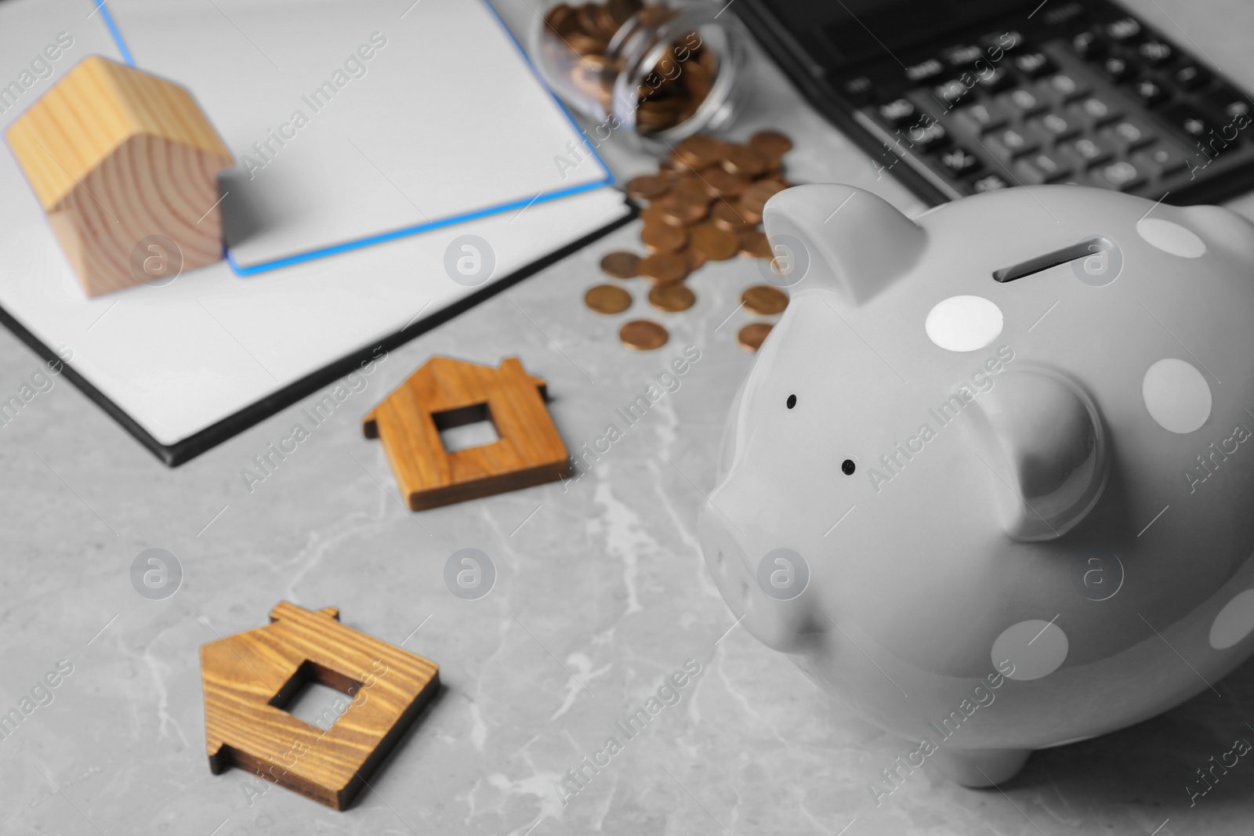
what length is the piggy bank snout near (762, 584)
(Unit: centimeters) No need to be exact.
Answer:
4 centimeters
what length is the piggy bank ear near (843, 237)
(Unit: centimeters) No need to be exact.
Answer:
4 centimeters
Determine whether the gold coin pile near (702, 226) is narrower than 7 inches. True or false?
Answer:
True
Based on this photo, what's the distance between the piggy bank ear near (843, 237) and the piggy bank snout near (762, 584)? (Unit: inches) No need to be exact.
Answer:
3 inches
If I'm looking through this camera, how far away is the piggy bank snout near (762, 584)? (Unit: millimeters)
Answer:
435 millimeters
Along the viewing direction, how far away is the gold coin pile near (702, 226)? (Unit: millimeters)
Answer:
650 millimeters
